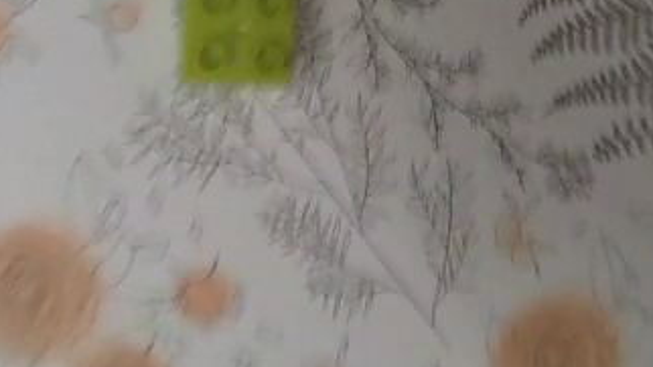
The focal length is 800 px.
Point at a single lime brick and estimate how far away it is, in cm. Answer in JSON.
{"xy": [242, 25], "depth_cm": 22.7}
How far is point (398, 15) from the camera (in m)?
0.254
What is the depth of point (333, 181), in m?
0.251
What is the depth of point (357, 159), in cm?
25.2
